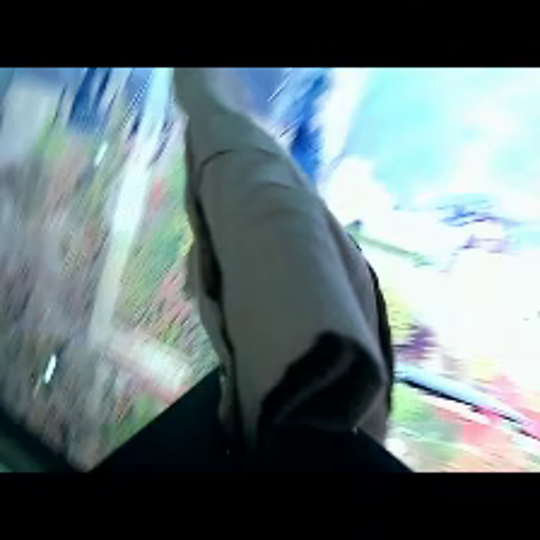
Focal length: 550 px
**pixel [461, 119] or pixel [15, 442] nearer to camera**
pixel [461, 119]

**Which has the lower depth value, pixel [514, 218] or pixel [83, 333]?**
pixel [514, 218]

**Which is the more faraway one, pixel [63, 360] or pixel [437, 271]?**
pixel [63, 360]

**depth of pixel [85, 357]
Measure in m. Digits only.**
0.555

**Compute the norm of the vector from pixel [514, 218] to pixel [461, 119]. Measure in m. Digits only.**
0.072

